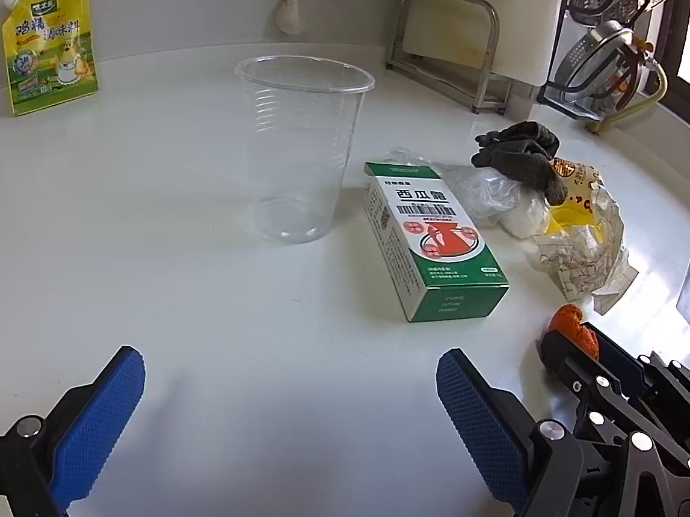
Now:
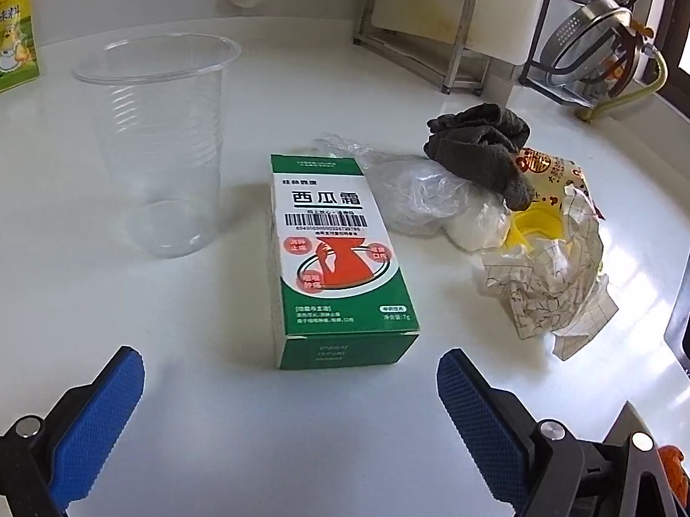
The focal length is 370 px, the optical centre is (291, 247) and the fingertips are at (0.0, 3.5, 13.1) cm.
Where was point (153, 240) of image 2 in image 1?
[275, 230]
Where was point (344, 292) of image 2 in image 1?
[454, 258]
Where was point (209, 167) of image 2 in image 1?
[338, 169]
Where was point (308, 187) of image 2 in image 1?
[406, 186]
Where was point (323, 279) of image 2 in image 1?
[438, 250]
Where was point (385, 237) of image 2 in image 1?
[470, 223]
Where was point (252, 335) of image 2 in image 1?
[380, 300]
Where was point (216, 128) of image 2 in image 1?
[349, 138]
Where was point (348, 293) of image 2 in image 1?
[457, 259]
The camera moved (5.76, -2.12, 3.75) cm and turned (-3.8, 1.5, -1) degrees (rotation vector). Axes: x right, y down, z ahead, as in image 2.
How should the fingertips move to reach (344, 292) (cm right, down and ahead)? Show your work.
Same point in image 1: (454, 258)
Lens distortion: too large to triangulate
Estimated depth ≈ 13.7 cm
Right of the camera = (x - centre x) × depth / focal length = (344 - 291) × 13.7 / 370 = 2.0 cm
Down from the camera = (y - centre y) × depth / focal length = (292 - 247) × 13.7 / 370 = 1.7 cm
From the fingertips = (right, down, depth) - fingertips = (2.0, 1.7, 13.7) - (0.0, 3.5, 13.1) = (2.0, -1.8, 0.6) cm
Would closing now pinch that exact spot? maybe
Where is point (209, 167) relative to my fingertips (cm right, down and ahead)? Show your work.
Same point in image 1: (338, 169)
Lens distortion: small
Without the rotation = (338, 169) rotated by (3.8, -1.5, 1) degrees = (330, 144)
Disparity in x = 330 - 209 = 121 px
Pixels from centre = 330 - 291 = 39 px
Depth = (focal length × move right - pixels from centre × move ahead) / disparity = (370 × 5.76 - 39 × 3.75) / 121 = (2131.2 - 146.25) / 121 = 1984.95 / 121 = 16.4 cm
Right of the camera ≈ -3.7 cm
Down from the camera ≈ -3.7 cm
From the fingertips = (right, down, depth) - fingertips = (-3.7, -3.7, 16.4) - (0.0, 3.5, 13.1) = (-3.7, -7.2, 3.3) cm
Would closing now pinch that exact spot? no
